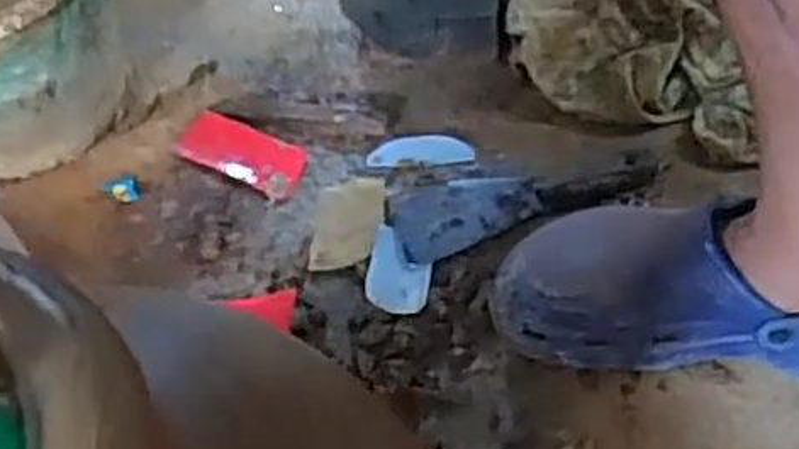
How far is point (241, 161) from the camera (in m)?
0.816
